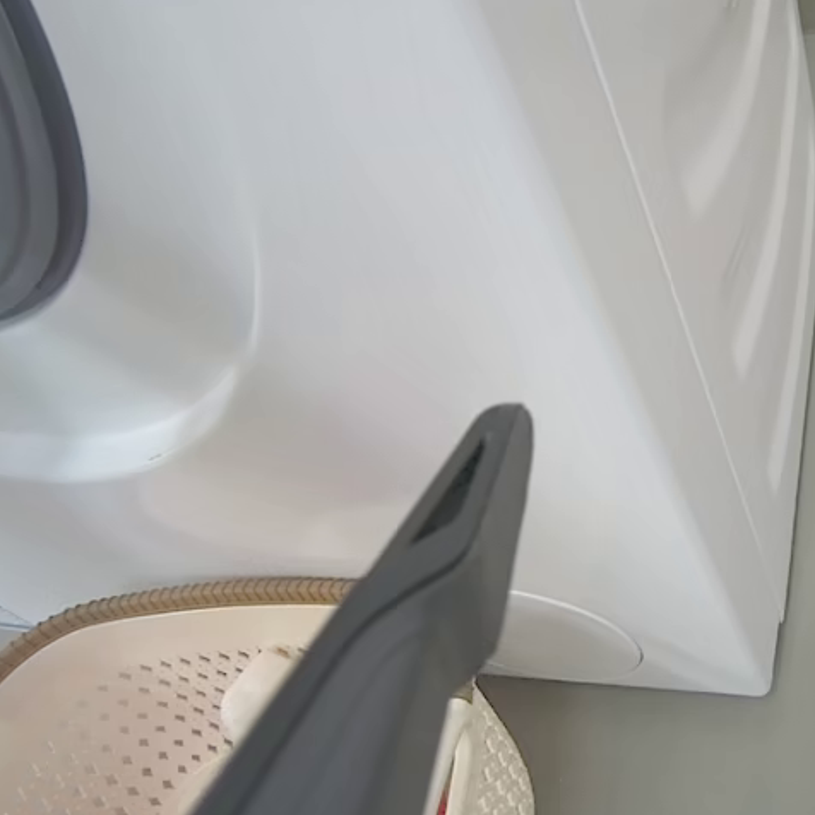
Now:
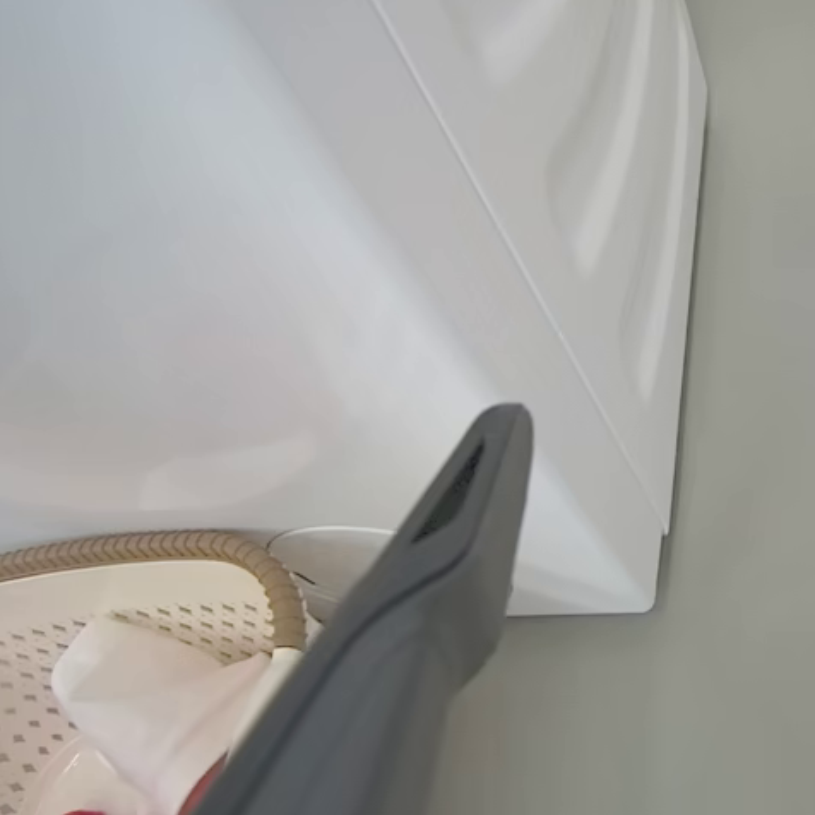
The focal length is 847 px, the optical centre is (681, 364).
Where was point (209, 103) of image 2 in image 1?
[512, 239]
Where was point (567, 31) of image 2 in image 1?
[737, 157]
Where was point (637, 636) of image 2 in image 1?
[751, 717]
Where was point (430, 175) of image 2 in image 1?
[649, 294]
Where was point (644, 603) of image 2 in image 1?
[761, 688]
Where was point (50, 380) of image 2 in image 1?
[291, 440]
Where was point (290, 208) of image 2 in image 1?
[551, 322]
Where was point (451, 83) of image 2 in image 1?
[666, 214]
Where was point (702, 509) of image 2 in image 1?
out of view
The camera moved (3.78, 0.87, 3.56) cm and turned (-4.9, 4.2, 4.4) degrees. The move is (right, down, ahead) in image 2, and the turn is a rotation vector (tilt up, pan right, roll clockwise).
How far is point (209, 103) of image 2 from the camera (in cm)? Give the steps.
In image 1: (512, 239)
Lens distortion: small
Without the rotation = (512, 239) rotated by (4.9, -4.2, -4.4) degrees = (431, 177)
Disparity in x = 431 - 209 = 222 px
Pixels from centre = 431 - 681 = -250 px
Depth = (focal length · move right - pixels from centre · move ahead) / disparity = (847 · 3.78 - (-250) · 3.56) / 222 = (3201.66 - (-890)) / 222 = 4091.66 / 222 = 18.4 cm
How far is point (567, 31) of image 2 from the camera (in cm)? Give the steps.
In image 1: (737, 157)
Lens distortion: small
Without the rotation = (737, 157) rotated by (4.9, -4.2, -4.4) degrees = (656, 77)
Disparity in x = 656 - 567 = 89 px
Pixels from centre = 656 - 681 = -25 px
Depth = (focal length · move right - pixels from centre · move ahead) / disparity = (847 · 3.78 - (-25) · 3.56) / 89 = (3201.66 - (-89)) / 89 = 3290.66 / 89 = 37.0 cm
